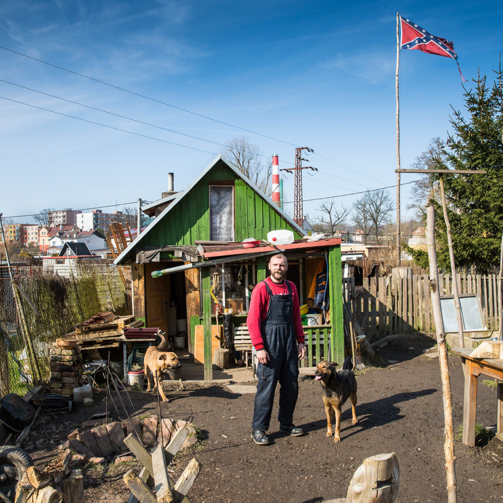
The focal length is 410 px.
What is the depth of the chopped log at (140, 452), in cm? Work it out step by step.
Endpoints: (124, 439), (153, 473)
Real span ~ 30.5 cm
Span in the image = sqrt((153 - 124)**2 + (473 - 439)**2) = 45 px
Distance from the camera = focal length * real span / span in the image = 410 * 30.5 / 45 = 277.9 cm
